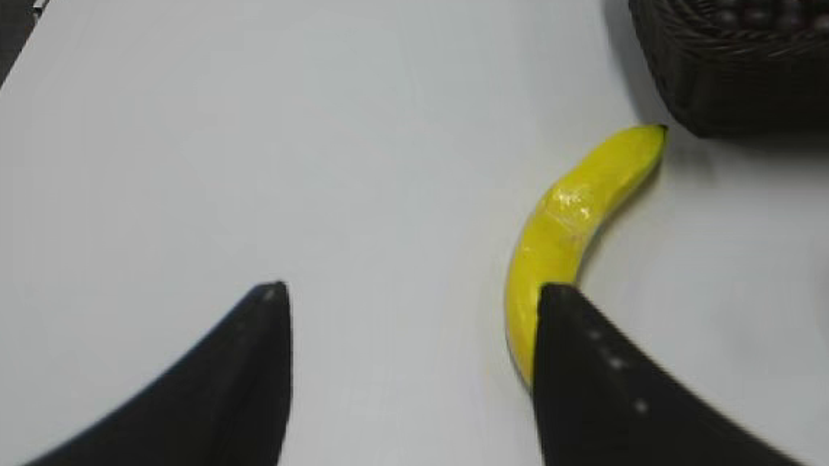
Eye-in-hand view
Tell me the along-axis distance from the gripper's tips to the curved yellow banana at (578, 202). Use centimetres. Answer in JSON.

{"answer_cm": 23.7}

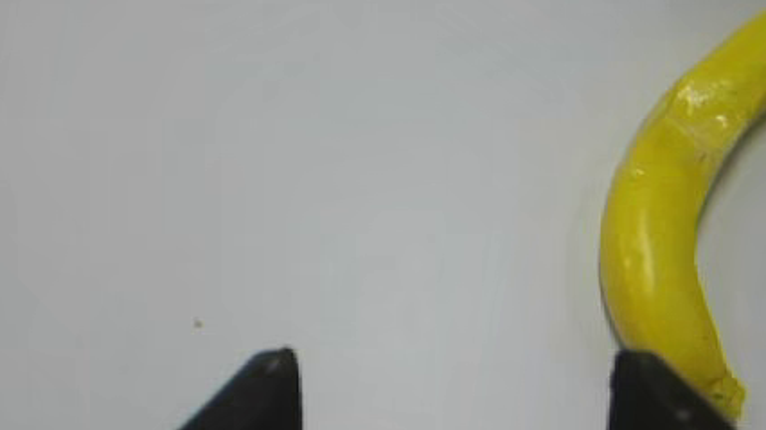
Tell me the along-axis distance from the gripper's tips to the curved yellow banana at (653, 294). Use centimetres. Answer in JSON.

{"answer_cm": 16.7}

